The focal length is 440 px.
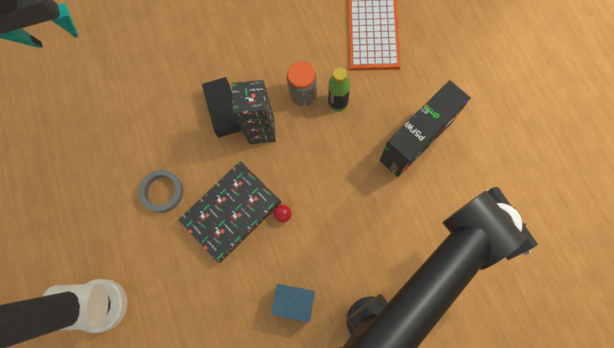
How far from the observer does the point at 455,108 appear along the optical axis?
0.964 meters

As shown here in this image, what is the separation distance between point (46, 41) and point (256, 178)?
0.726 meters

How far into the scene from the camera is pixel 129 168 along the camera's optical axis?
1.115 m

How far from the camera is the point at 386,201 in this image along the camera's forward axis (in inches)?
42.00

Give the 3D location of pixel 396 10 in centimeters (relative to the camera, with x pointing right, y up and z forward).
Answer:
(23.9, 43.5, 118.6)

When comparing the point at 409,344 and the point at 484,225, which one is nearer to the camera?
the point at 409,344

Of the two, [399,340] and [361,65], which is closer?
[399,340]

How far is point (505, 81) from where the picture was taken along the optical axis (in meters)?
1.134

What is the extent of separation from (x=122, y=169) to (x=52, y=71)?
1.170ft

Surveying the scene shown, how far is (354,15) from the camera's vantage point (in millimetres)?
1183

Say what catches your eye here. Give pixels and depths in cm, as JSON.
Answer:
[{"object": "box", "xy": [424, 127], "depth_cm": 95.6}, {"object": "bottle", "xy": [338, 90], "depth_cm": 102.0}]

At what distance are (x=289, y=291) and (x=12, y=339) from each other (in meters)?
0.500

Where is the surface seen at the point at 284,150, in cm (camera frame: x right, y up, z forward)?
(-5.6, 5.9, 111.1)

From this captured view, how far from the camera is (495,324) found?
3.232ft

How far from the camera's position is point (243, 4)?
1.226 metres

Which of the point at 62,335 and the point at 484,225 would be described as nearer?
the point at 484,225

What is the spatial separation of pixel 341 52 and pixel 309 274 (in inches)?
22.89

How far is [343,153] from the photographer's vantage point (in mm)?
1103
